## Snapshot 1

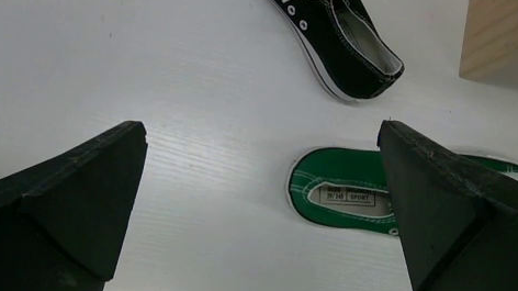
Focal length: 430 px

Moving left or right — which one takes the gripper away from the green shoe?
Left.
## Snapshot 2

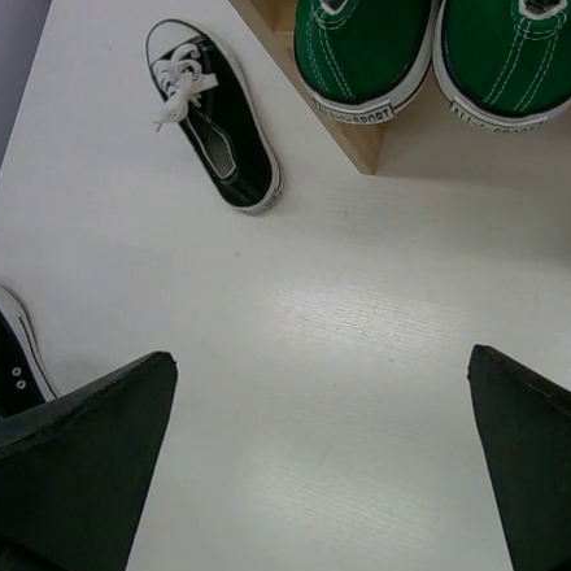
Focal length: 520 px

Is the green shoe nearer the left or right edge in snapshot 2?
Right.
